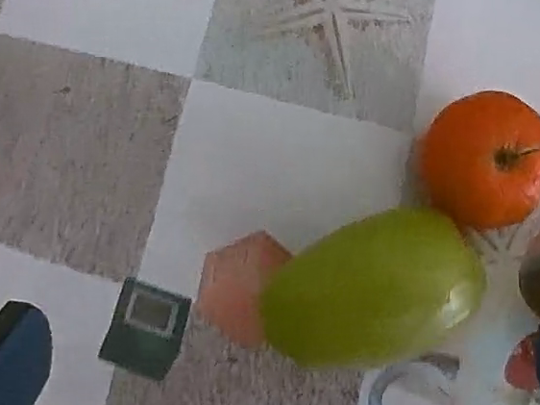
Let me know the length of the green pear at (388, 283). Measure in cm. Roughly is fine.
Estimated 5 cm.
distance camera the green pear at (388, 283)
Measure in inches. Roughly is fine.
Approximately 5 in.
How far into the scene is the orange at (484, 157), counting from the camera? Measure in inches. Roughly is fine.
I'd say 6 in.
